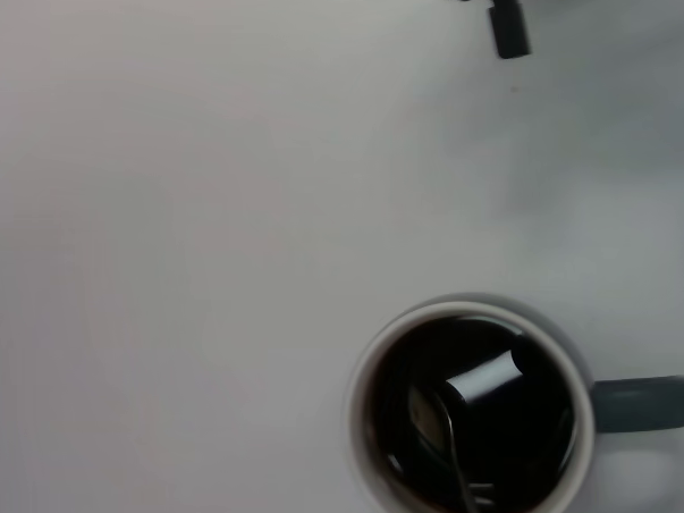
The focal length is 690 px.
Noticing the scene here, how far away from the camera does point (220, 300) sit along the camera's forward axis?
13.56 inches

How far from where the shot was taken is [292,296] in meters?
0.335

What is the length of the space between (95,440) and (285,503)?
0.105m

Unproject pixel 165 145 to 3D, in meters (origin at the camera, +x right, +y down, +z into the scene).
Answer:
(-0.093, -0.058, 0.364)

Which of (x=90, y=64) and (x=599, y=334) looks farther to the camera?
(x=90, y=64)

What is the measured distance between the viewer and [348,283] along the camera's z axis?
12.93 inches

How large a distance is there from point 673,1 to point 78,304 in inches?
12.61

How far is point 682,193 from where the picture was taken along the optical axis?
0.976ft

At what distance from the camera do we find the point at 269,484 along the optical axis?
1.069 feet

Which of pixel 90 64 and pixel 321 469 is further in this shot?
pixel 90 64

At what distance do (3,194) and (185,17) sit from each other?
0.461 ft

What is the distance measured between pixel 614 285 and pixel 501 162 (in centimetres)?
7.3

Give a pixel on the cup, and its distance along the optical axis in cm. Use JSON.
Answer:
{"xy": [471, 414], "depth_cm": 26.1}

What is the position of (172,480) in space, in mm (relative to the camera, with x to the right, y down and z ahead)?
(-83, 110, 338)

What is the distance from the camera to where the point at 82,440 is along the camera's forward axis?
0.353 meters

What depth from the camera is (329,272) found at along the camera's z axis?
0.332m

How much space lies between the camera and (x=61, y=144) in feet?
1.248

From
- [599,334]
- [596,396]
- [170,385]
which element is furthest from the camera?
[170,385]
